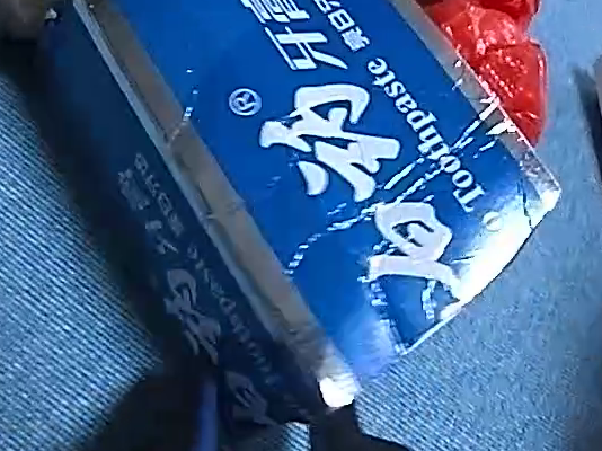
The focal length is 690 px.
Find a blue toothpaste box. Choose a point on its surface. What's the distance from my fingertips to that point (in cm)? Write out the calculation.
Where the fingertips would meet: pixel (250, 390), depth: about 13.1 cm
Blue toothpaste box: pixel (319, 180), depth: about 11.0 cm
Ahead = object depth - fingertip depth = 11.0 - 13.1 = -2.1 cm
Right of the fingertips: about 1.1 cm
Down from the fingertips: about -3.9 cm
Straight-line distance = sqrt(ahead^2 + right^2 + down^2) = sqrt((-2.1)^2 + 1.1^2 + (-3.9)^2) = 4.6 cm
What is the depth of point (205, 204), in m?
0.107
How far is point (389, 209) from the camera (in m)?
0.110
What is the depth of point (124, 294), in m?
0.132
